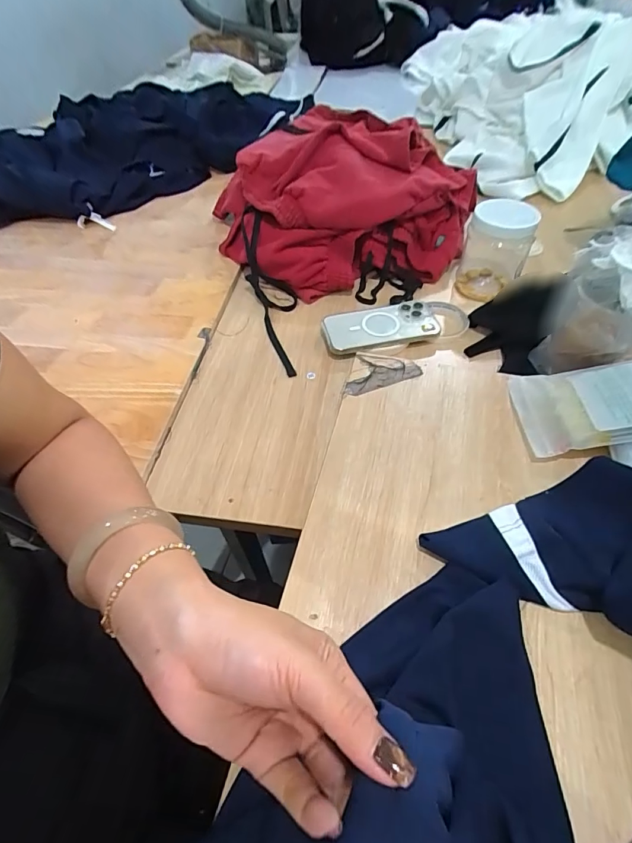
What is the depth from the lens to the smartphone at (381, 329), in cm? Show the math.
Opposite edges: (324, 337), (436, 317)
Physical size parallel to the image plane ~ 16.5 cm
Size in pixels = sqrt((436 - 324)**2 + (337 - 317)**2) = 114 px
Focal length ~ 420 px
Distance = focal length * physical size / size in pixels = 420 * 16.5 / 114 = 60.8 cm
